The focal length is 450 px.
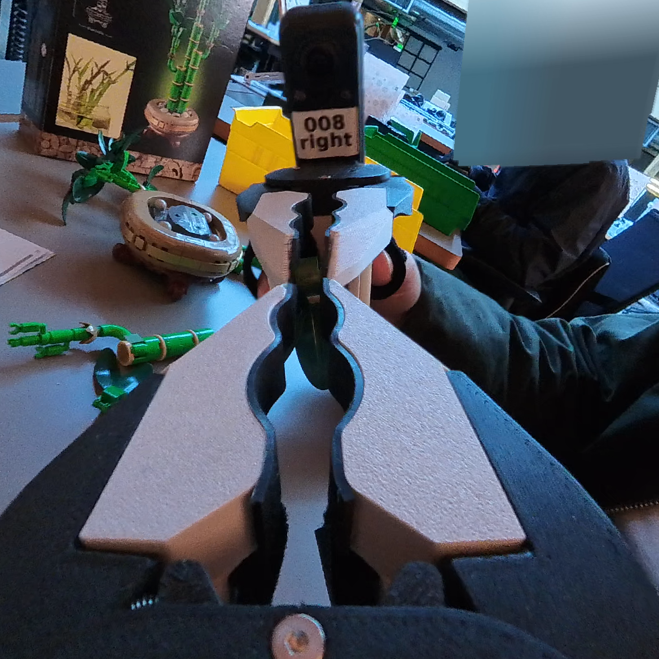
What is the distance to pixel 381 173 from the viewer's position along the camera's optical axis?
25.2 cm

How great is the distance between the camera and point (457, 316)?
0.35m

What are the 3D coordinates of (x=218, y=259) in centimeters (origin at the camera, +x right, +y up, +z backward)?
(-8.8, 5.6, -35.3)

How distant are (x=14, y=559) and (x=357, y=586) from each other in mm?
205

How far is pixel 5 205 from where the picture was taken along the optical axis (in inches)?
14.02

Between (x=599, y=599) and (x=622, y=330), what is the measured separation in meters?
0.42

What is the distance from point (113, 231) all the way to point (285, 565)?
322 millimetres

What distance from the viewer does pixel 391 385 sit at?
0.305ft

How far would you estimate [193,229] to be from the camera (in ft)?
1.18

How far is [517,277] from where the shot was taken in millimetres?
1113

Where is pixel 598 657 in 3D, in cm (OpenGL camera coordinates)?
(3.1, -3.8, -5.4)

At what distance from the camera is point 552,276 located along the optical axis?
3.614 ft

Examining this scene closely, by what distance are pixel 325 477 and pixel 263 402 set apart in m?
0.20

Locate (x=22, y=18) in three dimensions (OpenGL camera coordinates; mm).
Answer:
(-1367, 1386, -1955)

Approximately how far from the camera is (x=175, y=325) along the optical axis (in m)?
0.34

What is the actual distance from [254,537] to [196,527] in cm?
1.2

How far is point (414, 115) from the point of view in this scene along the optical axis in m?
1.83

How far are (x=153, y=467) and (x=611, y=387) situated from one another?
0.41 m
